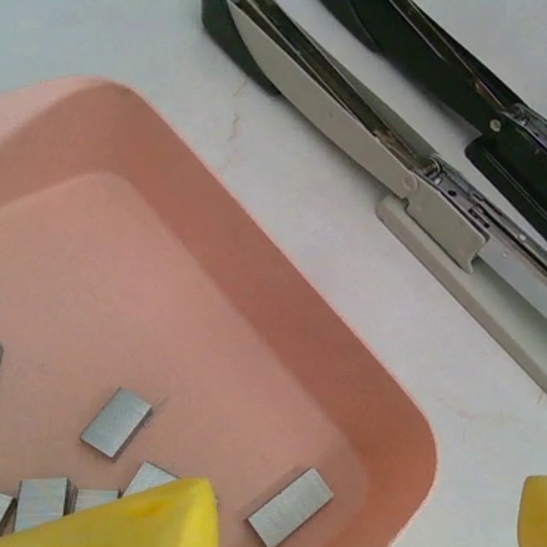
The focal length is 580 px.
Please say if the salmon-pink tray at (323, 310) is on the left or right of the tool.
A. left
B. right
A
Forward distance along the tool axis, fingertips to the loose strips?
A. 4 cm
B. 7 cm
B
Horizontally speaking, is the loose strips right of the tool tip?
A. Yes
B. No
B
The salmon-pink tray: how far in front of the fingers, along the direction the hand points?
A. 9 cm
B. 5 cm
A
